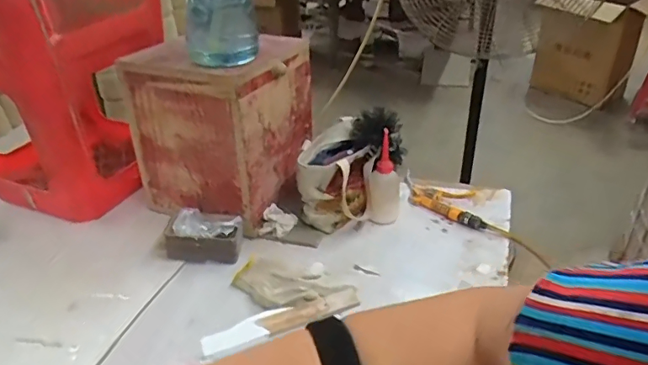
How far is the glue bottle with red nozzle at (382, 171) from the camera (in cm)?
93.4
